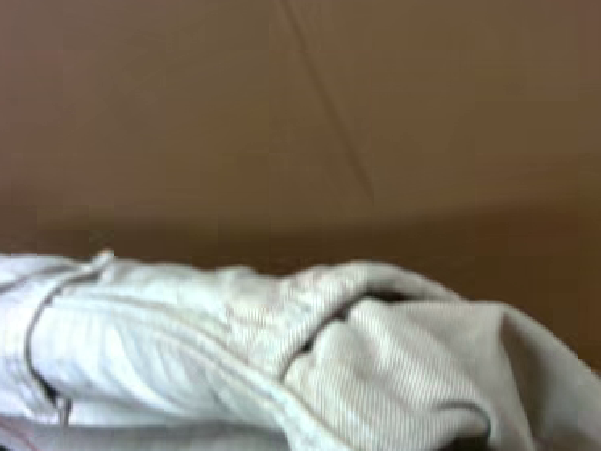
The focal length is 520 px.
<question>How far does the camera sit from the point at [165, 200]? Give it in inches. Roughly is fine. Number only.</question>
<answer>18</answer>
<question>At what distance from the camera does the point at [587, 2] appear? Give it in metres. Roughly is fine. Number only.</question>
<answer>0.27</answer>
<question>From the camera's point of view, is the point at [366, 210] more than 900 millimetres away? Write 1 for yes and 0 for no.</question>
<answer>0</answer>
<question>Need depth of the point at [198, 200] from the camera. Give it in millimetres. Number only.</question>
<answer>448</answer>
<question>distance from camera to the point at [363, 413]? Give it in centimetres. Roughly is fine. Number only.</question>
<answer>8</answer>
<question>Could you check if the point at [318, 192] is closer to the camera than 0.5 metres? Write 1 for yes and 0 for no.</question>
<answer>1</answer>
